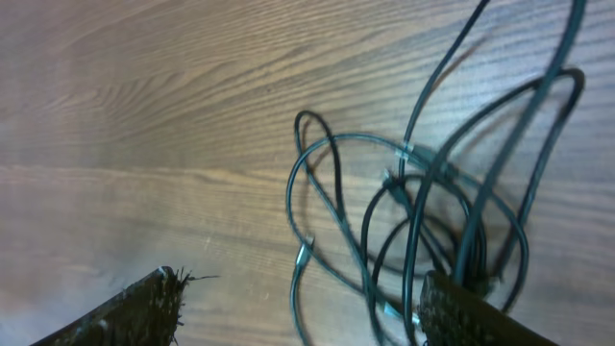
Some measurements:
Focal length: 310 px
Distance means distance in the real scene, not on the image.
[INFO] the spot at pixel (368,240) distance from the spot at pixel (292,300): 105 mm
[INFO] the spot at pixel (18,40) distance from lens: 612 mm
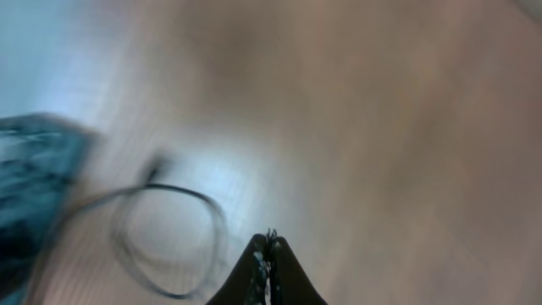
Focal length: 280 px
[INFO] the spot at pixel (199,284) distance from the spot at pixel (239,47): 304 mm
[INFO] the spot at pixel (279,280) distance from lens: 64 mm
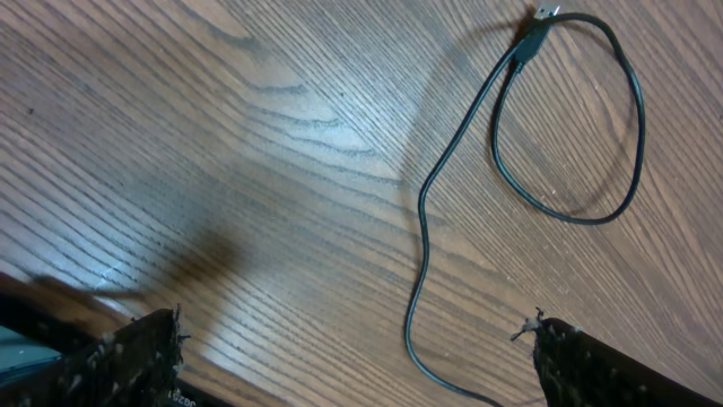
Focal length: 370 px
[INFO] the spot at pixel (482,243) distance from the spot at pixel (365,332): 116 mm
[INFO] the spot at pixel (249,337) distance from lens: 257 mm
